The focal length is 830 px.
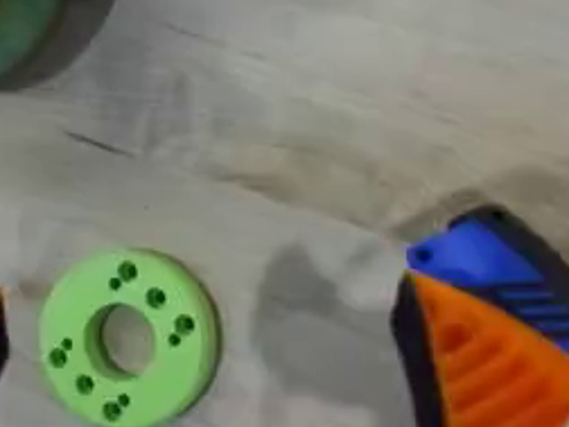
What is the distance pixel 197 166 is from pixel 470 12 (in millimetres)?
142

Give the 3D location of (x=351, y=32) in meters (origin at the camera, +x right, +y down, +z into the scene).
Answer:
(0.029, -0.083, 0.397)

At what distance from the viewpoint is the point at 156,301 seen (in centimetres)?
39.4

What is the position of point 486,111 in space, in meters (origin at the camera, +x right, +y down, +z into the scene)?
(0.088, -0.044, 0.384)

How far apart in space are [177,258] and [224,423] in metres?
0.085

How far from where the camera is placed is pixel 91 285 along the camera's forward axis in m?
0.395

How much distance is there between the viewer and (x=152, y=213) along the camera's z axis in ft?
1.350

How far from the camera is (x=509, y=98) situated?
383 millimetres

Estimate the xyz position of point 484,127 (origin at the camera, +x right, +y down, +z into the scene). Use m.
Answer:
(0.087, -0.037, 0.384)

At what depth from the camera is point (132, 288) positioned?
39.0 centimetres

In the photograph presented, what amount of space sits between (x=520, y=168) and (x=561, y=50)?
0.053 meters

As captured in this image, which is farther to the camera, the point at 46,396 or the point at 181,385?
the point at 46,396

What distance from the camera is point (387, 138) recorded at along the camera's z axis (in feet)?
1.285

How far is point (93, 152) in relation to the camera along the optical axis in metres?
0.419

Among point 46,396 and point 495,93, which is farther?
point 46,396

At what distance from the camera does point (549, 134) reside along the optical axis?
14.93 inches

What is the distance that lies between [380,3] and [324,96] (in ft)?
0.158

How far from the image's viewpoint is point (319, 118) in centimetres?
39.8

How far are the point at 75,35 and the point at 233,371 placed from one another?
19.0cm

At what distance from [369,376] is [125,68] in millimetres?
193
